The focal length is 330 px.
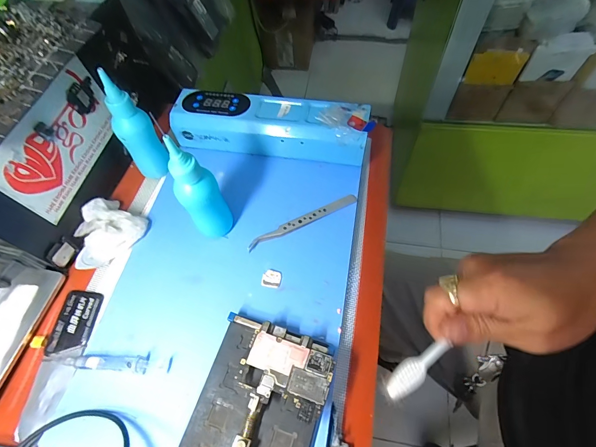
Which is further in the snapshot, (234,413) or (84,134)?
(84,134)

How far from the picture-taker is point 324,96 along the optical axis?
1983 millimetres

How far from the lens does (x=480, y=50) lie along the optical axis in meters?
0.688

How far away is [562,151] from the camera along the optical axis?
0.880 m

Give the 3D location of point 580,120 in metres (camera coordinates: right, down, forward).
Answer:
(0.687, -0.252, 0.797)

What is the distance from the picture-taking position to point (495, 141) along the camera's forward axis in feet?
2.881

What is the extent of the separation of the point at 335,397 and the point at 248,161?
24.6cm

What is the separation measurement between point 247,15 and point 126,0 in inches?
40.63

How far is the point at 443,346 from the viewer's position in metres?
0.230

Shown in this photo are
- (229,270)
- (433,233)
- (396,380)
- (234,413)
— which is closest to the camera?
(396,380)

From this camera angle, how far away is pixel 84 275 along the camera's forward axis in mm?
314

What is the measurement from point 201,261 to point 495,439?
437mm

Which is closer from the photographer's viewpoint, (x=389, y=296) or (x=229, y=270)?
(x=229, y=270)

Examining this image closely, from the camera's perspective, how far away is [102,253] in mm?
316

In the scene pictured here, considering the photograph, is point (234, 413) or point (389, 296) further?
point (389, 296)

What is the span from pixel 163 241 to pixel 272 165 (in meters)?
0.137

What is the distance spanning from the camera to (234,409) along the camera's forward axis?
245 millimetres

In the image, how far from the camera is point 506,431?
39.8 cm

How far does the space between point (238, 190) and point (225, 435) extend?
0.216 m

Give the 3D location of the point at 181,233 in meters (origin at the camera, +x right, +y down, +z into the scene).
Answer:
(-0.116, 0.010, 0.324)

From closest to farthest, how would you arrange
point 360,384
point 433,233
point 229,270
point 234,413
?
1. point 234,413
2. point 360,384
3. point 229,270
4. point 433,233

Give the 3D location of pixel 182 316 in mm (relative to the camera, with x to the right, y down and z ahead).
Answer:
(-102, 82, 288)

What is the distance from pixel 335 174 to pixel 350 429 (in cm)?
23.2
